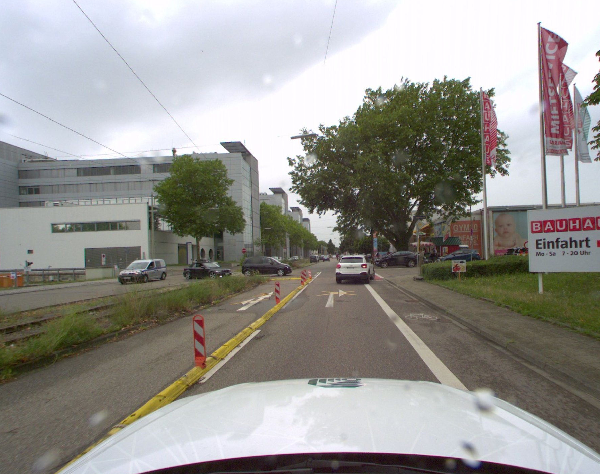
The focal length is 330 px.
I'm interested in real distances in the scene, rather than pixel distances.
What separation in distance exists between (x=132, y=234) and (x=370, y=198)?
123 feet

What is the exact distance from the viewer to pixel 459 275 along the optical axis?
44.9 ft

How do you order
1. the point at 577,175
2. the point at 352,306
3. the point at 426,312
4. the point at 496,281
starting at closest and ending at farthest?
1. the point at 426,312
2. the point at 352,306
3. the point at 496,281
4. the point at 577,175

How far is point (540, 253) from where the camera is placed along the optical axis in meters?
9.86

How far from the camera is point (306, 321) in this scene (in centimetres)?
767

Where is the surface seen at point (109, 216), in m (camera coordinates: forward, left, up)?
(52.21, 28.23, 2.87)

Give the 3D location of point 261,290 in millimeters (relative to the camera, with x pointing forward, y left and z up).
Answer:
(15861, 1774, -2584)

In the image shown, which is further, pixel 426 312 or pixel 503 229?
pixel 503 229

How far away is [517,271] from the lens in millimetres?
15174

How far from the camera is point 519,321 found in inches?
245

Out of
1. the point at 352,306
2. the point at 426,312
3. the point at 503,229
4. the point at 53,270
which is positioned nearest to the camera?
the point at 426,312

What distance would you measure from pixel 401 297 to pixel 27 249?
61.2m

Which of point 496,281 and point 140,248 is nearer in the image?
point 496,281

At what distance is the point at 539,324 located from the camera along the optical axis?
5.84 m

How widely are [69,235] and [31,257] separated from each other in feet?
22.1

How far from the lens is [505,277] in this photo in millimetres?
14761

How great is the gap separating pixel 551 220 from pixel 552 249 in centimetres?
91

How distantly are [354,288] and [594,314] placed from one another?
9.55 m

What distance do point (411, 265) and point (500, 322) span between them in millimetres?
26129

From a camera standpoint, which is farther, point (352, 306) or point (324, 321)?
point (352, 306)

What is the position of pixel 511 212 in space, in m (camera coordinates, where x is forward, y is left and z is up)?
(40.72, -28.01, 3.23)

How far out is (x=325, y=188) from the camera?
116 feet

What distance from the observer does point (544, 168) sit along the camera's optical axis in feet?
47.8
